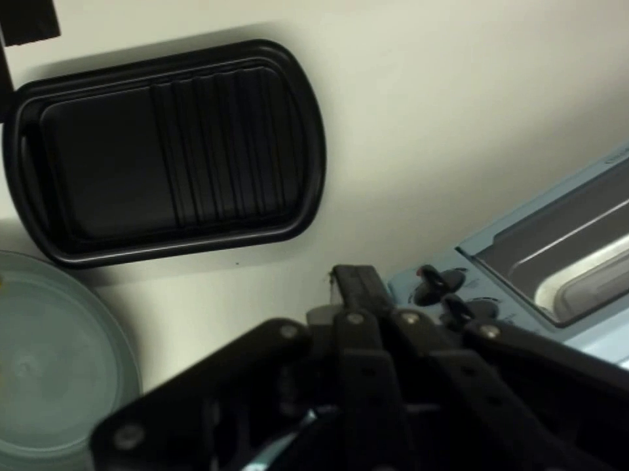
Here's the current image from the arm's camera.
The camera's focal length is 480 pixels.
The black tray at <164, 149> — how long is it?
=> 26.5 cm
Please work out how wide the black tray at <164, 149> is.
=> 16.0 cm
